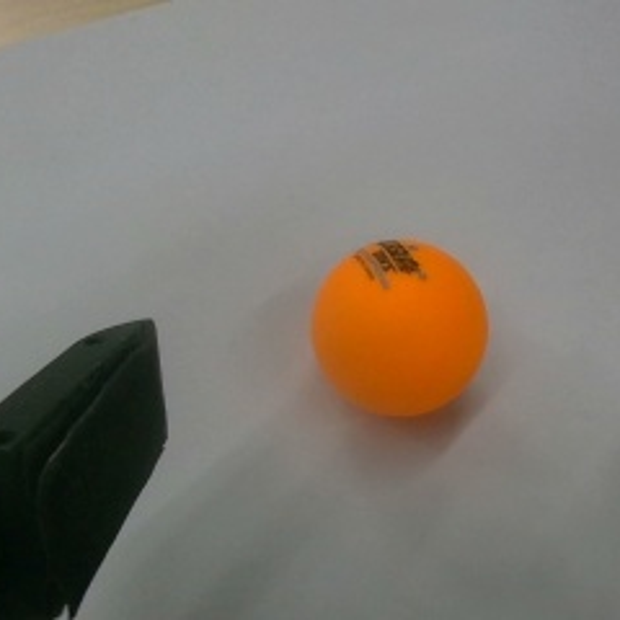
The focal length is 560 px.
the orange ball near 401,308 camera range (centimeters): 11.3
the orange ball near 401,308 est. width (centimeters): 3.8
